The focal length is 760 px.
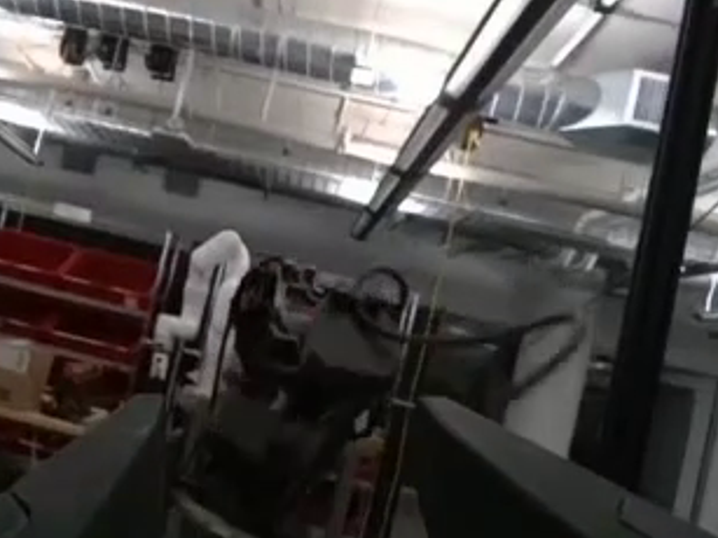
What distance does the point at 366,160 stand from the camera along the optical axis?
177.96 inches

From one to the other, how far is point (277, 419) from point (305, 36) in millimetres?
3365

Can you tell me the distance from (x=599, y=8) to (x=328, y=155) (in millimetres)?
1711

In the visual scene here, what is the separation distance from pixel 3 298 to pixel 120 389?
42.31 inches

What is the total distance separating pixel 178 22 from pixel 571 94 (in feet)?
5.903

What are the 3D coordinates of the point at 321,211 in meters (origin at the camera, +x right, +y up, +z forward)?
(-0.254, 0.360, 4.856)

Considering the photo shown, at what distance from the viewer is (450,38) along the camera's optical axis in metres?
3.764

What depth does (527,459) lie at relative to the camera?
0.285ft

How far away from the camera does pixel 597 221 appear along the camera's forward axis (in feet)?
15.654

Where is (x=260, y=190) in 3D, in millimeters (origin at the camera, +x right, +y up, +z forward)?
(-637, 497, 4819)

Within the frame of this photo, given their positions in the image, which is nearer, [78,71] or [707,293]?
[78,71]

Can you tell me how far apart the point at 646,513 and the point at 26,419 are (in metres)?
2.825

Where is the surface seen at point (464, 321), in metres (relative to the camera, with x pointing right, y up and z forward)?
(0.633, -0.334, 4.915)

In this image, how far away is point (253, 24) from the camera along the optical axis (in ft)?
11.693

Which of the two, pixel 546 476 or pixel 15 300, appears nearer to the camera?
pixel 546 476

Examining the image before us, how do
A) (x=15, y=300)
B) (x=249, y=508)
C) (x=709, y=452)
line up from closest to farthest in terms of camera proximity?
(x=249, y=508), (x=15, y=300), (x=709, y=452)

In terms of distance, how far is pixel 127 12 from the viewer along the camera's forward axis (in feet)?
11.600

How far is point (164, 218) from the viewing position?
4653 mm

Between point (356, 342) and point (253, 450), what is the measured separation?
9.3 centimetres

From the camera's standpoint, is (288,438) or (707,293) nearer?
(288,438)

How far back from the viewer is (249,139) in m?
4.484

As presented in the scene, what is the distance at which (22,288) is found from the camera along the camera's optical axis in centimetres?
360.8

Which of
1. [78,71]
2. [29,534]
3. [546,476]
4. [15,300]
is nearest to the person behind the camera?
[29,534]
